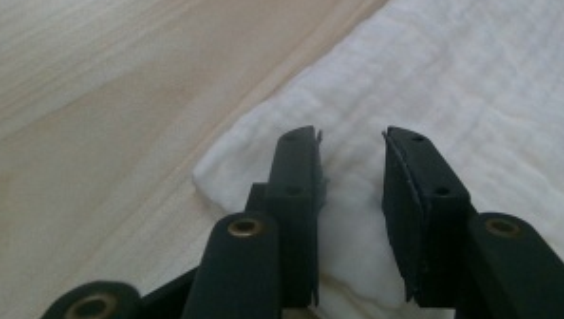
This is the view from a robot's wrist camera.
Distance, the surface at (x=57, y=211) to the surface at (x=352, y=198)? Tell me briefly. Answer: approx 7.7 cm
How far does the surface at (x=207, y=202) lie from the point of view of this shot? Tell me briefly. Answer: It's 10.5 cm away.
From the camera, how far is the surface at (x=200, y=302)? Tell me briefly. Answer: Depth: 5.7 cm.
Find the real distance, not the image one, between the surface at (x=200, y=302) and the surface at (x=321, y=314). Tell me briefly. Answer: Around 4.0 cm.
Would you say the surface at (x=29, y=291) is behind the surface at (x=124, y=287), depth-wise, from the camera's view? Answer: Yes.
